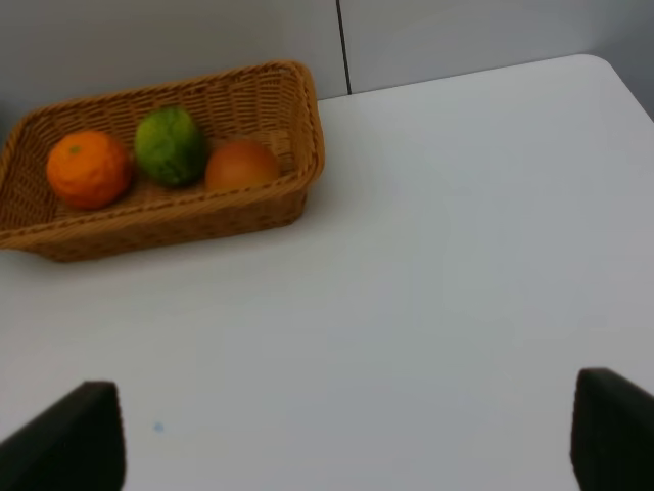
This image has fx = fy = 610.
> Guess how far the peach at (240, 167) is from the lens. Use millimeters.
529
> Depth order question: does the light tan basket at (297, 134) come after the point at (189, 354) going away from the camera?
Yes
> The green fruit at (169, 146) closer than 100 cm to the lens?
Yes
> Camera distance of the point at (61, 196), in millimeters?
562
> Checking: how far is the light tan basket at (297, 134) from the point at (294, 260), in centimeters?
13.9
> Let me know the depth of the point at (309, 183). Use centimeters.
49.5
